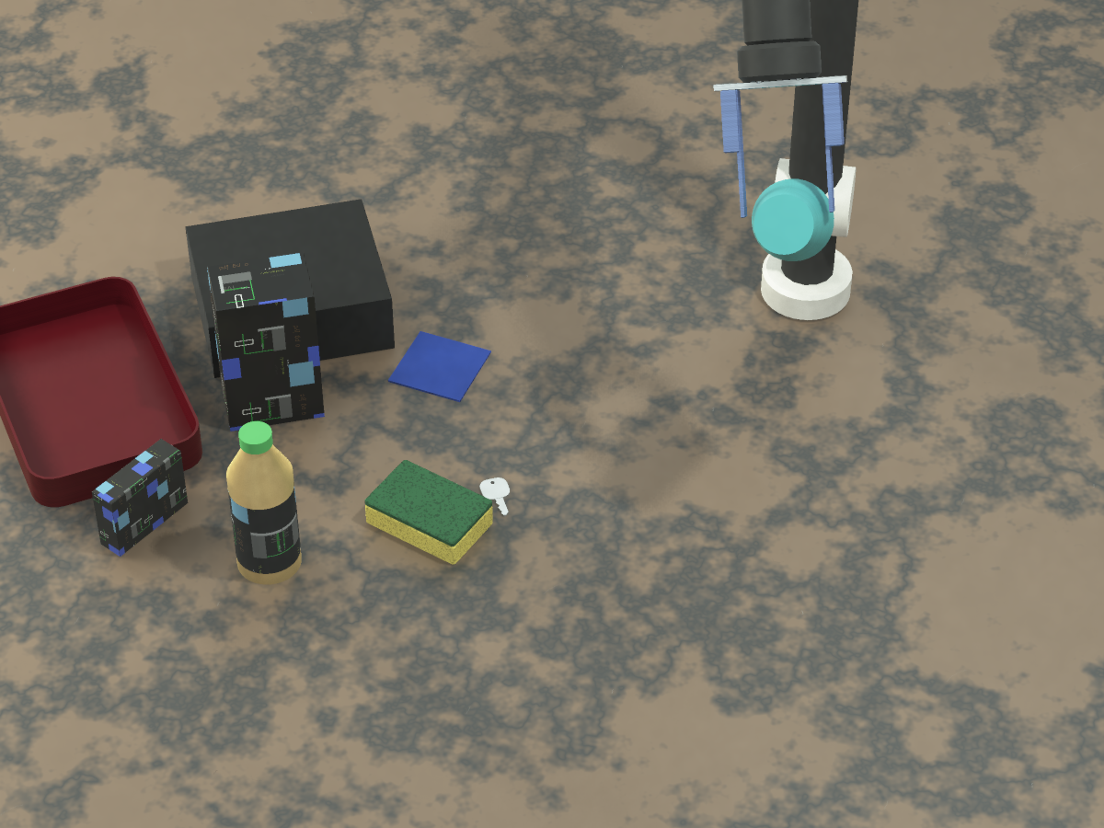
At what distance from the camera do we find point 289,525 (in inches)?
97.86

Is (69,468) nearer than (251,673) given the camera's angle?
No

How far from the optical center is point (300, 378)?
103.98 inches

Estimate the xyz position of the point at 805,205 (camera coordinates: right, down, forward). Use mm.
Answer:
(216, -178, 2288)

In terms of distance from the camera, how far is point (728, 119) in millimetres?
2320

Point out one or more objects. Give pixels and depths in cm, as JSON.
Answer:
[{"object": "cup", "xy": [792, 220], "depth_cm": 229.1}, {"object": "box", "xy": [267, 340], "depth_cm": 259.7}]

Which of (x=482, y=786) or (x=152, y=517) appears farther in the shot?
(x=152, y=517)

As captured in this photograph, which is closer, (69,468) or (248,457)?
(248,457)

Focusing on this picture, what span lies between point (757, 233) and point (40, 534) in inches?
30.28

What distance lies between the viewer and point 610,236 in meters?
2.882

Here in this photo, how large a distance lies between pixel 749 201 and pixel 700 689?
0.693 meters

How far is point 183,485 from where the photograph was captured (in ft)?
8.461

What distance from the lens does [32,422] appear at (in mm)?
2676

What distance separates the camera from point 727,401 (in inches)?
106.29

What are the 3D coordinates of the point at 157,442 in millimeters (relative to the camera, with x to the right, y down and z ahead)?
(-375, 28, 2555)

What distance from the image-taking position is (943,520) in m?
2.581

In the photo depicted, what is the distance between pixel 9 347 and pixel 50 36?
54.0 cm

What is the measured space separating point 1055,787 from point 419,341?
32.05 inches
